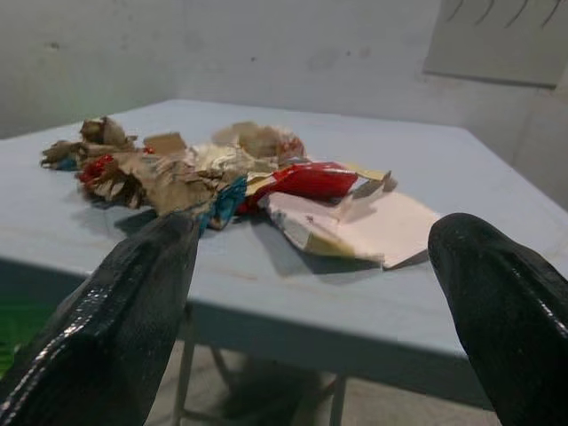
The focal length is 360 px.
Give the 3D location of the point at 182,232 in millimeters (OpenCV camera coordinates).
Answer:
(-24, 6, 89)

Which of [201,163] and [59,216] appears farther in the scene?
[201,163]

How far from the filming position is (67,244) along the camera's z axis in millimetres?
290

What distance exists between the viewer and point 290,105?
0.96 m

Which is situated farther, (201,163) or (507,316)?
(201,163)

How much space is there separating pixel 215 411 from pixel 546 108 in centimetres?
111.5

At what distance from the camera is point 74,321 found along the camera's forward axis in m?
0.06

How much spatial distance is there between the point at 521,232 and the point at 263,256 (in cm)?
28.3

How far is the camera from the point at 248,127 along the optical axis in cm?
49.8

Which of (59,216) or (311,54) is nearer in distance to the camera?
(59,216)

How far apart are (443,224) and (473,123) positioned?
936 mm

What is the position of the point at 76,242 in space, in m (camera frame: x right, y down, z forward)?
(-0.164, 0.028, 0.293)

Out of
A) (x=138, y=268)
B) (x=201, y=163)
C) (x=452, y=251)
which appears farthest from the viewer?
(x=201, y=163)

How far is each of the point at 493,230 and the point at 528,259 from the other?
0.044 feet

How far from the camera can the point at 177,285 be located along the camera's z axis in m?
0.09

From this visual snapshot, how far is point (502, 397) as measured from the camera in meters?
0.07

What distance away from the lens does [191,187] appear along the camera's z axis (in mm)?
323

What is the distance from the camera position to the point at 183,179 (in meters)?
0.32

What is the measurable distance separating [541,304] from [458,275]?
25 millimetres

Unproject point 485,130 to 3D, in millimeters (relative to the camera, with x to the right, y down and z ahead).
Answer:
(512, -192, 898)

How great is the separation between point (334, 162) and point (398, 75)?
0.61m

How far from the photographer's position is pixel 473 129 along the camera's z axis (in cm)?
90.1

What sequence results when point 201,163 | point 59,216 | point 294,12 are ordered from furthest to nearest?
point 294,12 → point 201,163 → point 59,216
